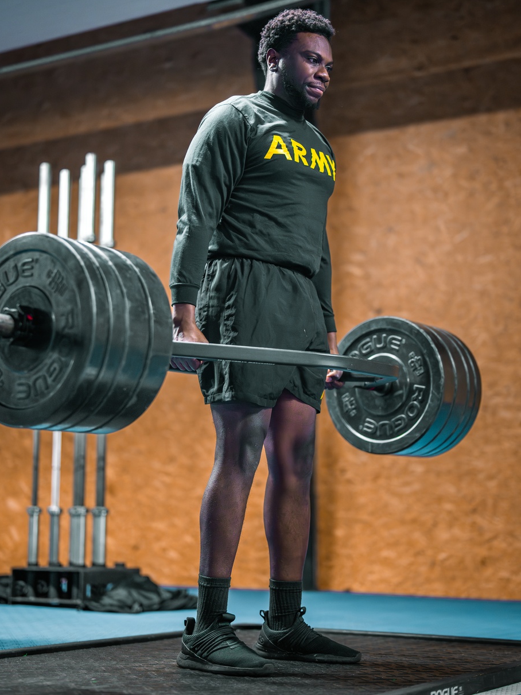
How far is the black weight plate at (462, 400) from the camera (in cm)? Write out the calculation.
Edge pixels: (441, 330), (445, 451)
Actual size ≈ 34.9 cm
Apparent size = √((445 − 441)² + (451 − 330)²) = 121 px
Focal length ≈ 900 px
Depth = focal length × actual size ÷ apparent size = 900 × 34.9 ÷ 121 = 259.6 cm
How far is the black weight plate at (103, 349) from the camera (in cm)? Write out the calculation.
Edge pixels: (104, 247), (102, 433)
Actual size ≈ 33.7 cm
Apparent size = √((104 − 102)² + (433 − 247)²) = 186 px
Depth = focal length × actual size ÷ apparent size = 900 × 33.7 ÷ 186 = 163.1 cm
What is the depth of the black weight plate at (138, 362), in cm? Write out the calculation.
Edge pixels: (129, 252), (122, 428)
Actual size ≈ 32.4 cm
Apparent size = √((129 − 122)² + (428 − 252)²) = 176 px
Depth = focal length × actual size ÷ apparent size = 900 × 32.4 ÷ 176 = 165.7 cm
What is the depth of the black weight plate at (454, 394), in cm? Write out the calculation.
Edge pixels: (452, 334), (428, 456)
Actual size ≈ 34.9 cm
Apparent size = √((452 − 428)² + (456 − 334)²) = 124 px
Depth = focal length × actual size ÷ apparent size = 900 × 34.9 ÷ 124 = 253.3 cm
